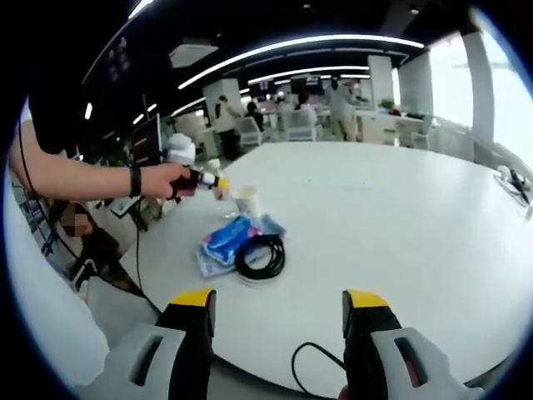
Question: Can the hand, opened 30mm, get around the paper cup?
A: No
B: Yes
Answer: A: No

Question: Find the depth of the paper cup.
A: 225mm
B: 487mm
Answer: B: 487mm

